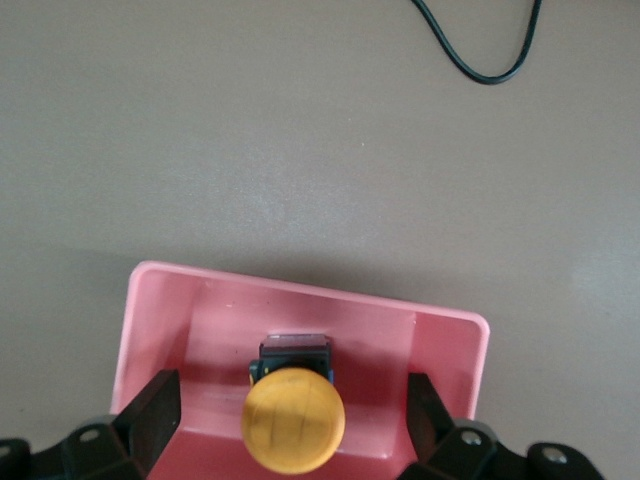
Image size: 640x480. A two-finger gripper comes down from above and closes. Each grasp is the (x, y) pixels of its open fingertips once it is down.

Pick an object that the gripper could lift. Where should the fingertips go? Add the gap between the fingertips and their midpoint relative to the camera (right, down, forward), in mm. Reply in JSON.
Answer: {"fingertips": [[309, 311], [318, 256]], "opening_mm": 26, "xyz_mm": [-4, 20, 182]}

